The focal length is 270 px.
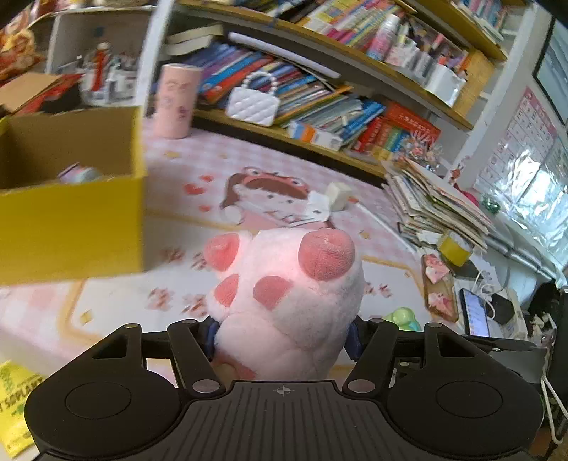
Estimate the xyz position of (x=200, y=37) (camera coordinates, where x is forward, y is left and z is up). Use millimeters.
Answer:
(488, 213, 520)

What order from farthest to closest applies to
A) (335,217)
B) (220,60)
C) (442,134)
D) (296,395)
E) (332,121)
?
(442,134), (332,121), (220,60), (335,217), (296,395)

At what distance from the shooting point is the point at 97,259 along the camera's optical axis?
0.705 ft

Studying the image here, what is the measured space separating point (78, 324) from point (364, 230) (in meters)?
0.494

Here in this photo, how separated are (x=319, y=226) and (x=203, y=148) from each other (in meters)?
0.305

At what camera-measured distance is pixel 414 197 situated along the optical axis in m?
0.598

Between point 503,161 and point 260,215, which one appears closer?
point 260,215

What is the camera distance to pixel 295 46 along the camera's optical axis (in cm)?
57.8

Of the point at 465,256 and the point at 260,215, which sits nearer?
the point at 260,215

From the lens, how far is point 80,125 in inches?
10.61

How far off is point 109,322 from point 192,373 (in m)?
0.204

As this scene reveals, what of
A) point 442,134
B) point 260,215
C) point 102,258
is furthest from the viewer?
point 442,134

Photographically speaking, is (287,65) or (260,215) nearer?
(260,215)

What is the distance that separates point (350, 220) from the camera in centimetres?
52.7

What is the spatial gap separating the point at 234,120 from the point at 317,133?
0.225m

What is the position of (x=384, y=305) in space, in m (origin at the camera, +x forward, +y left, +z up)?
(0.371, -0.149, -0.091)

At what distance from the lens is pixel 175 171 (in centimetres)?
42.9

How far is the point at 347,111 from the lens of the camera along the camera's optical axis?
2.268 feet

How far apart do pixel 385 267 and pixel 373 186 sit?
1.232 ft

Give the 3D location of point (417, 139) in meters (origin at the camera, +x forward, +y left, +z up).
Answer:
(0.710, -0.414, 0.329)

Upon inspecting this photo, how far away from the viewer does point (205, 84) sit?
0.607 m

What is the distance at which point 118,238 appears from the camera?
213 mm

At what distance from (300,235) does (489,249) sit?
137.7cm
